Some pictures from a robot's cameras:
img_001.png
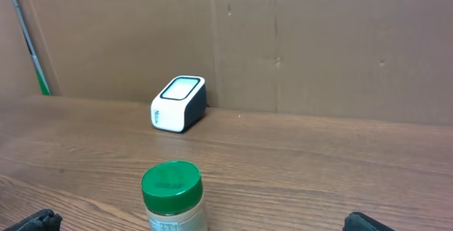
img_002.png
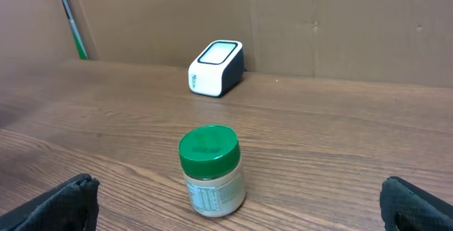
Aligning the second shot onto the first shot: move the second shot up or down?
Down.
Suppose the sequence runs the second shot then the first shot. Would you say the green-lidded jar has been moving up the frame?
No.
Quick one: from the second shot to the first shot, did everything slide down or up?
Down.
